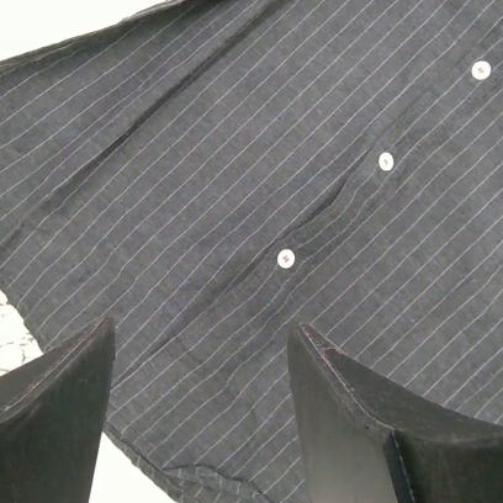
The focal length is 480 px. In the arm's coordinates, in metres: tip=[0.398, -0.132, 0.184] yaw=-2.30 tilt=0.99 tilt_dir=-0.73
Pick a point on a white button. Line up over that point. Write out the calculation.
White button: pixel (286, 258)
Where the gripper would land: (214, 327)
Gap right in the image ≈ 0.046 m
Gap up in the image ≈ 0.043 m
Image right, in the arm's axes = (cos(yaw), sin(yaw)) = (cos(-2.30), sin(-2.30)) = (-0.666, -0.746)
Image up, in the arm's axes = (-sin(yaw), cos(yaw)) = (0.746, -0.666)
Move = gap right × image right + gap up × image up = 0.046 × (-0.666, -0.746) + 0.043 × (0.746, -0.666) = (0.001, -0.063) m
Goal = tip + move = (0.398, -0.132) + (0.001, -0.063) = (0.399, -0.195) m
Distance to move = √(0.001² + (-0.063)²) = 0.063 m
Lined up already (within 0.02 m)? 0.063 ≥ 0.02, so no
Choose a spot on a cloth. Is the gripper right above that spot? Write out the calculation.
Cloth: pixel (333, 149)
Where the gripper would land: (214, 327)
Gap right in the image ≈ 0.079 m
Gap up in the image ≈ 0.113 m
Image right, in the arm's axes = (cos(yaw), sin(yaw)) = (cos(-2.30), sin(-2.30)) = (-0.666, -0.746)
Image up, in the arm's axes = (-sin(yaw), cos(yaw)) = (0.746, -0.666)
Move = gap right × image right + gap up × image up = 0.079 × (-0.666, -0.746) + 0.113 × (0.746, -0.666) = (0.032, -0.134) m
Goal = tip + move = (0.398, -0.132) + (0.032, -0.134) = (0.430, -0.266) m
Distance to move = √(0.032² + (-0.134)²) = 0.138 m
Lined up (within 0.02 m)? 0.138 ≥ 0.02, so no
